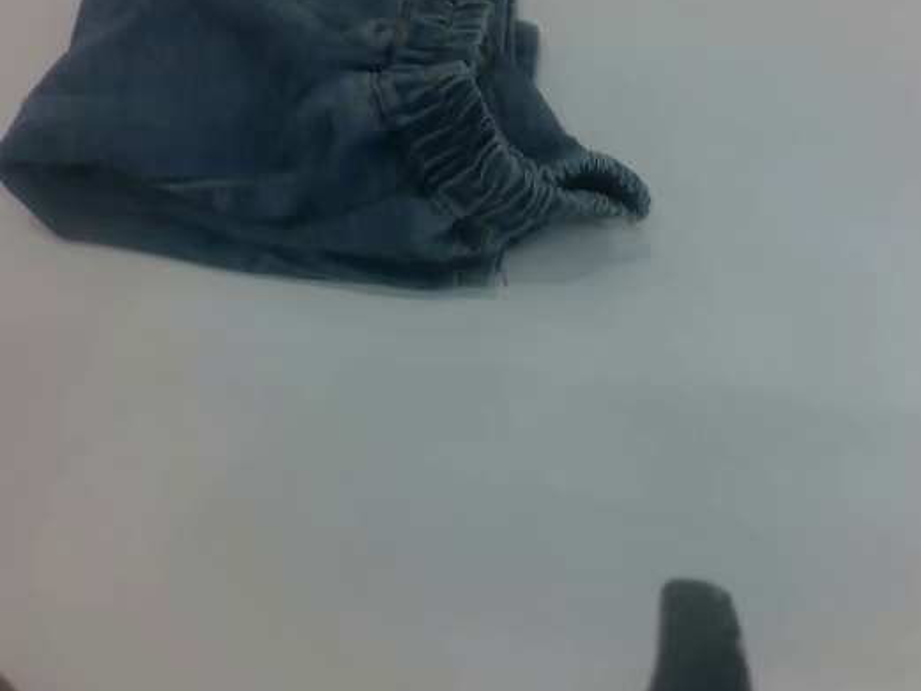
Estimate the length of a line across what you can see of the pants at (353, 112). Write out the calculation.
Physical size ≈ 26.0 cm
Opposite edges: (40, 82), (566, 133)
Size in the image = √((566 − 40)² + (133 − 82)²) = 528 px
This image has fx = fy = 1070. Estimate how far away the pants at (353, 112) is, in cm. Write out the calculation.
Distance = focal length × physical size ÷ size in the image = 1070 × 26.0 ÷ 528 = 52.7 cm
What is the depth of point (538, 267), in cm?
52.3
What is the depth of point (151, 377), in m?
0.48
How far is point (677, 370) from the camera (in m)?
0.49
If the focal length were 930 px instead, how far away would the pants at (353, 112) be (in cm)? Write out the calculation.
Distance = focal length × physical size ÷ size in the image = 930 × 26.0 ÷ 528 = 45.8 cm
